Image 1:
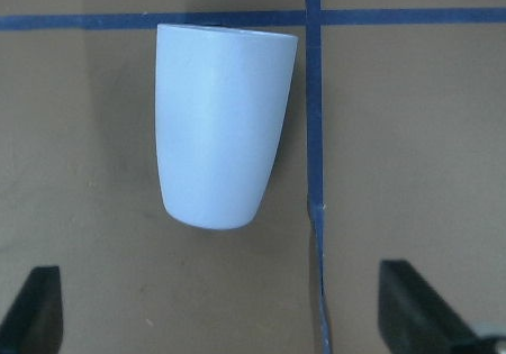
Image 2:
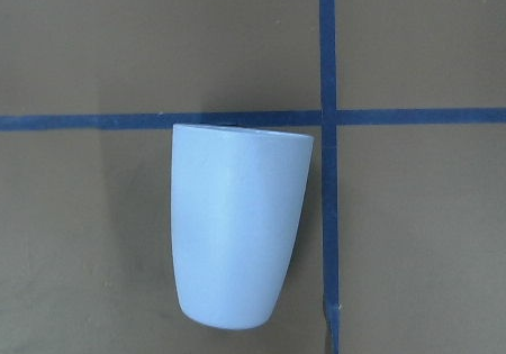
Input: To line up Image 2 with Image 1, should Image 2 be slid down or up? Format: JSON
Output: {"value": "up"}
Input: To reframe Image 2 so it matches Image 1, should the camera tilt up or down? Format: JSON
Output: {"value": "down"}
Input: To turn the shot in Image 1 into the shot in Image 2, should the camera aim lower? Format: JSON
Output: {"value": "no"}
